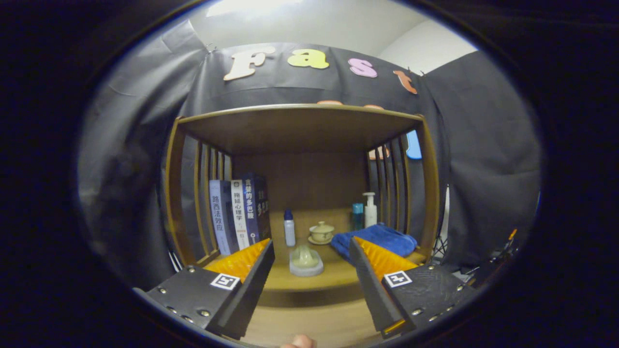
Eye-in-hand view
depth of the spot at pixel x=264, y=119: 28.2cm
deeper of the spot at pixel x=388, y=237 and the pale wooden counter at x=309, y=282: The spot at pixel x=388, y=237
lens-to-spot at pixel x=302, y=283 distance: 25.3cm
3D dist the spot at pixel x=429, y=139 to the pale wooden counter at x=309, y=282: 43.5cm
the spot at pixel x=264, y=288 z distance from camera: 22.6cm
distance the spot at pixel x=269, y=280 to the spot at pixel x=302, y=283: 6.9cm
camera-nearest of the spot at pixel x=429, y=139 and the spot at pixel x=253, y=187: The spot at pixel x=429, y=139
